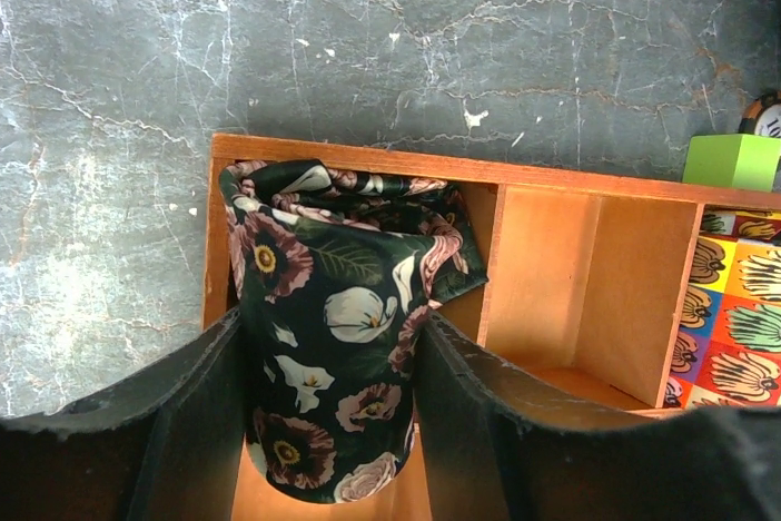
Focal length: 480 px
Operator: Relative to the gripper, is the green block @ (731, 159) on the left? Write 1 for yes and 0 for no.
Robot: 0
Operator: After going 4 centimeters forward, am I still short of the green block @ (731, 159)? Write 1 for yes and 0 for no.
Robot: 1
